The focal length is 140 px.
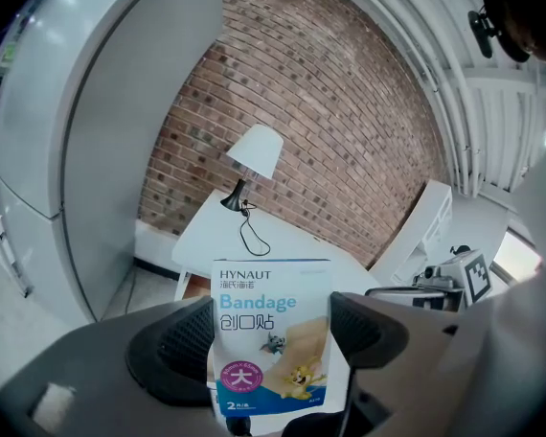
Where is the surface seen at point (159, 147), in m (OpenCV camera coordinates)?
(-0.596, -0.385, 0.609)

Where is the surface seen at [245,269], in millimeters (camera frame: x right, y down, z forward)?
(-16, 31, 84)

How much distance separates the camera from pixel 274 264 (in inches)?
3.40

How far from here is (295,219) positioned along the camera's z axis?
99.2 cm

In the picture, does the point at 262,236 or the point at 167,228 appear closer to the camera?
the point at 262,236

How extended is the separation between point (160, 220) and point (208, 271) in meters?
0.753

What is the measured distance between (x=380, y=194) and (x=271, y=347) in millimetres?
1430

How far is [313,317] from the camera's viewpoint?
0.261 ft

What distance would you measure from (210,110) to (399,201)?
1766mm

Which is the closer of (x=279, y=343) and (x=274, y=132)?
(x=279, y=343)

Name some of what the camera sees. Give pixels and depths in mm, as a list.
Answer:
- bandage pack (271, 316): 77 mm

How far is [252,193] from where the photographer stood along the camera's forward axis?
843mm

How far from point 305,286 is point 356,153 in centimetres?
110.8

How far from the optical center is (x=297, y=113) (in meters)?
0.714

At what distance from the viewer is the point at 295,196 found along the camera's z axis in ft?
3.024

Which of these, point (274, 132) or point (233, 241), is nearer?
point (233, 241)

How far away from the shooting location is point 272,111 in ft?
2.246

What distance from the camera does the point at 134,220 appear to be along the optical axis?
0.659 m
